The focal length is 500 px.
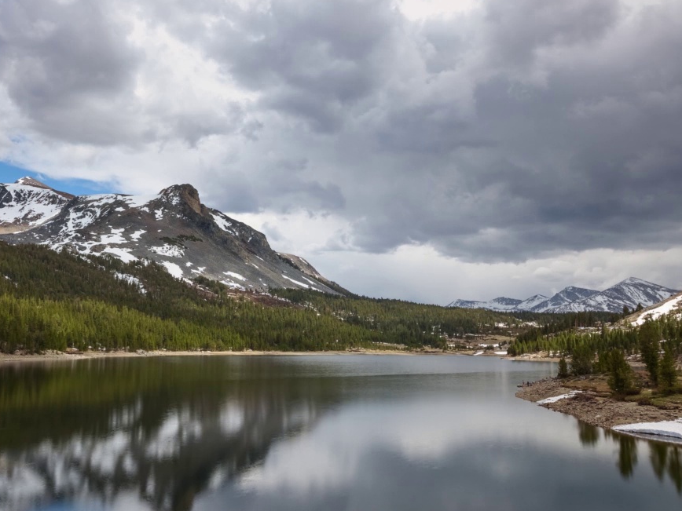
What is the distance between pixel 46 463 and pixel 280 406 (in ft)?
108

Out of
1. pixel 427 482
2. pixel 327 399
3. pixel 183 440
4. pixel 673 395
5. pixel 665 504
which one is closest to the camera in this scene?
pixel 665 504

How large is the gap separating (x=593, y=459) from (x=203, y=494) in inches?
1194

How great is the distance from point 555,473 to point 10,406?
58303 millimetres

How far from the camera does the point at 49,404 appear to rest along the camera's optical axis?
206ft

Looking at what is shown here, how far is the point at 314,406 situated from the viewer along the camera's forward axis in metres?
68.6

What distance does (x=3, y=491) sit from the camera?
3178 cm

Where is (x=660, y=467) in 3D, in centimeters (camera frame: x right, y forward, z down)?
(2467, 3628, 1641)

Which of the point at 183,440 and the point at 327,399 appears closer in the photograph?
the point at 183,440

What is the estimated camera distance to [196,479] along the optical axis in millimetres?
34366

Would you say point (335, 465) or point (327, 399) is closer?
point (335, 465)

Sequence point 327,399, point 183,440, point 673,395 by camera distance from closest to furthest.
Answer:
point 183,440
point 673,395
point 327,399

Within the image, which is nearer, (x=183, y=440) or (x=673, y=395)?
(x=183, y=440)

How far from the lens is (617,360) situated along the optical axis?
69.7 metres

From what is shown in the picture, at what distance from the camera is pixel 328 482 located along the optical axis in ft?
113

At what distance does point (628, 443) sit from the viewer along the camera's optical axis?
4541 cm

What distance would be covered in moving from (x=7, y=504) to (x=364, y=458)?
76.8 feet

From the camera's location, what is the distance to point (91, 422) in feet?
173

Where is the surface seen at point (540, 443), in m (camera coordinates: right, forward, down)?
(19.00, 45.79, 17.89)

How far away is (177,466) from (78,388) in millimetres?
49224

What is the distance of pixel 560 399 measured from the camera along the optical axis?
71553mm

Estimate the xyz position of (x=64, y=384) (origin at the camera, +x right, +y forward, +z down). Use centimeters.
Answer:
(-4212, 8289, 1993)

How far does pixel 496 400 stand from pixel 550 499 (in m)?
48.7
